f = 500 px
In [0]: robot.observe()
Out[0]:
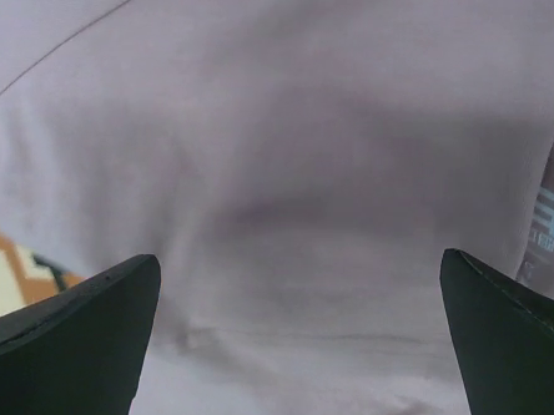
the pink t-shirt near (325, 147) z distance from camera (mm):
160
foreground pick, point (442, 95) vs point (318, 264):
point (442, 95)
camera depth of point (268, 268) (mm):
187
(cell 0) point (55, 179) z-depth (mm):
195
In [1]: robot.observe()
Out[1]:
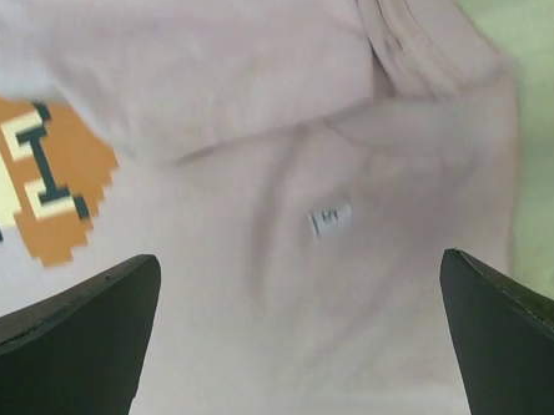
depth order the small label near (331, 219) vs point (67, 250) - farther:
point (67, 250)
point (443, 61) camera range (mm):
197
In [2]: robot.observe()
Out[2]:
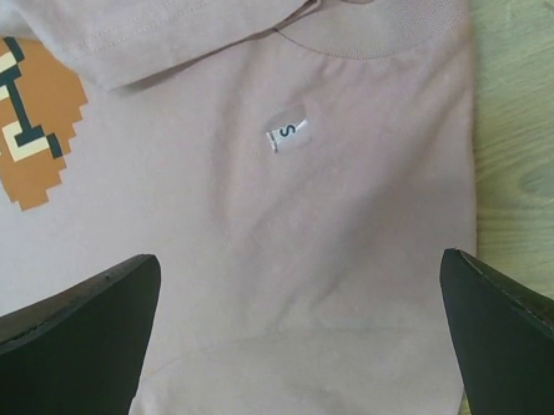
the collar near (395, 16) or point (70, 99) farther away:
point (70, 99)
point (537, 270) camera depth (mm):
197
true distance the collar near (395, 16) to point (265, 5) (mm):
58
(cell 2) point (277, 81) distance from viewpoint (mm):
222
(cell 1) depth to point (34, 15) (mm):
254
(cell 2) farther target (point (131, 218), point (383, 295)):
point (131, 218)
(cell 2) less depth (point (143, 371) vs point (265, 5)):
point (265, 5)
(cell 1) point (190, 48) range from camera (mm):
232
